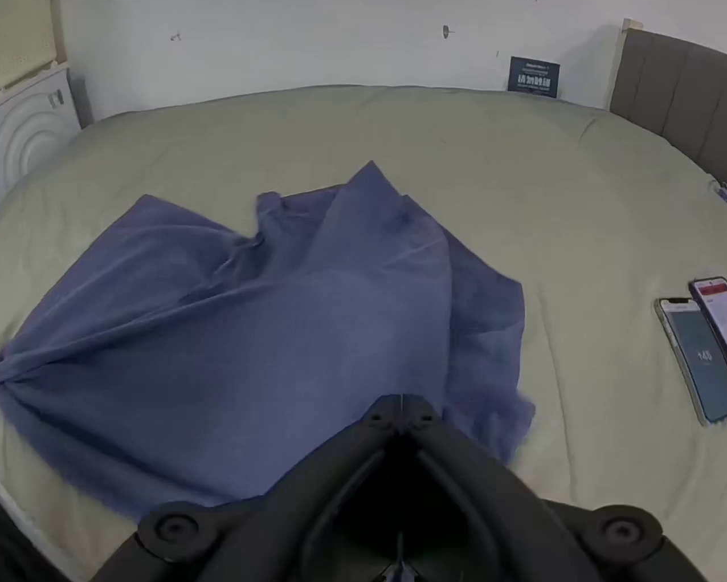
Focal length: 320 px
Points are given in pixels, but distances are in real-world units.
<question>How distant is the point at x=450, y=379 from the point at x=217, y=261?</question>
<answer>248mm</answer>
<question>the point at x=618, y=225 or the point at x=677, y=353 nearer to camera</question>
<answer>The point at x=677, y=353</answer>
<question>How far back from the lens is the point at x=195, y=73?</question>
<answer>920mm</answer>
